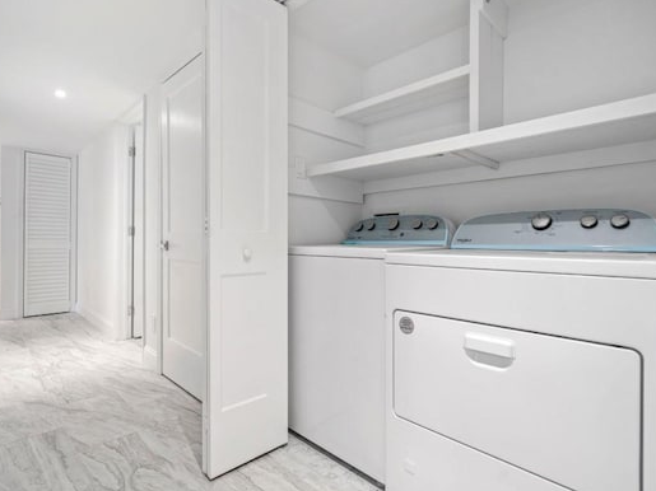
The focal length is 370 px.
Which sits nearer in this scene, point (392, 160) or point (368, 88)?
point (392, 160)

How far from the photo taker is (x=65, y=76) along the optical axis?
262 cm

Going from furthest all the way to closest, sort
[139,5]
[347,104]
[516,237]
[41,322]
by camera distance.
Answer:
[41,322], [347,104], [139,5], [516,237]

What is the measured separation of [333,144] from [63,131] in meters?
3.33

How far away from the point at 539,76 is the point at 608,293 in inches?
44.8

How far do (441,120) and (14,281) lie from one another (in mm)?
5000

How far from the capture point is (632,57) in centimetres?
140

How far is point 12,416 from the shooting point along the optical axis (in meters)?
2.02

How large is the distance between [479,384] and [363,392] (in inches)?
20.4

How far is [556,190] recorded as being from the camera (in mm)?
1558

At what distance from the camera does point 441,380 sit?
1.19 m

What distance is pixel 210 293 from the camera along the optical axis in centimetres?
150

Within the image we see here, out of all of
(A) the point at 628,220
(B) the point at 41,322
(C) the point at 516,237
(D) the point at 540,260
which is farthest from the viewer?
(B) the point at 41,322

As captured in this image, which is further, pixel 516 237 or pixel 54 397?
pixel 54 397

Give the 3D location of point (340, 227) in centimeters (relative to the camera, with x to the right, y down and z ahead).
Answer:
(7, -11, 218)

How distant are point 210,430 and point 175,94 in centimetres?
212

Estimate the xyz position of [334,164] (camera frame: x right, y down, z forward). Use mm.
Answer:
(32, -396, 1840)

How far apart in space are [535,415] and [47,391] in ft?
8.96

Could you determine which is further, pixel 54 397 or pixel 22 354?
pixel 22 354

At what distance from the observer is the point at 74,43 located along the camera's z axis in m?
2.19

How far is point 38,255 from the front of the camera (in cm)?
457

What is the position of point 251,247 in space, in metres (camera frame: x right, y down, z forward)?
(-0.33, 0.01, 1.62)

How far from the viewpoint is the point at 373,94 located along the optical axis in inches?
90.0
